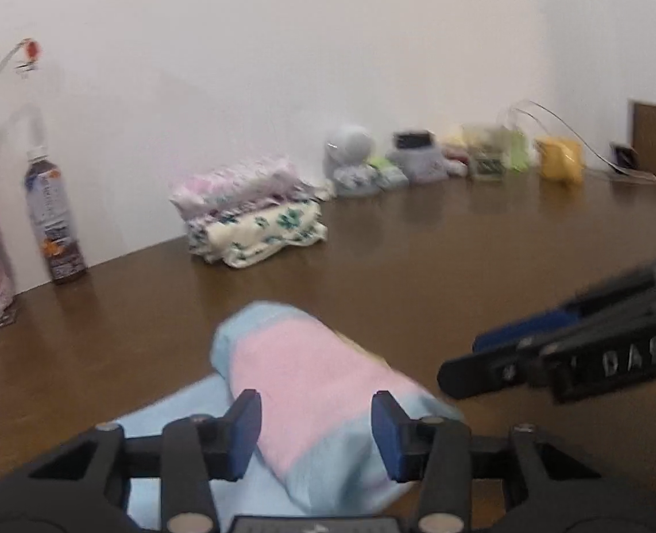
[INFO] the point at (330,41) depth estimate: 76.1cm
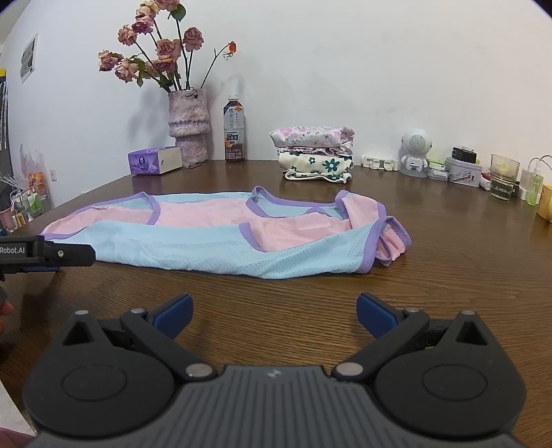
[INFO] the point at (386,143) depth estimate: 67.0cm
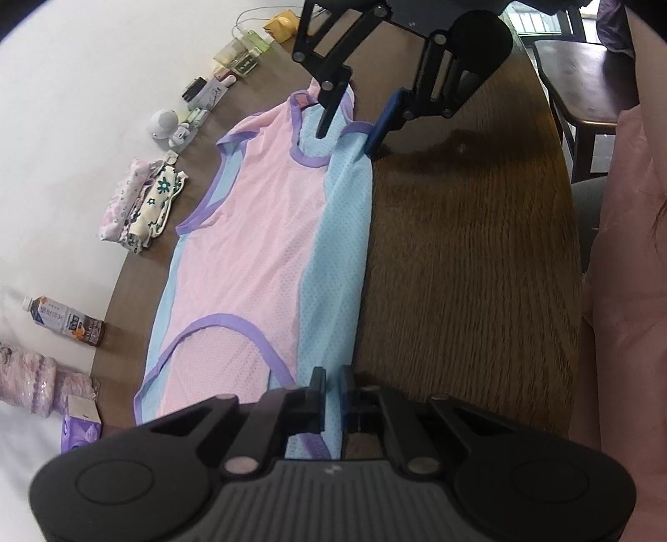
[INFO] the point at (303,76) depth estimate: 39.4cm
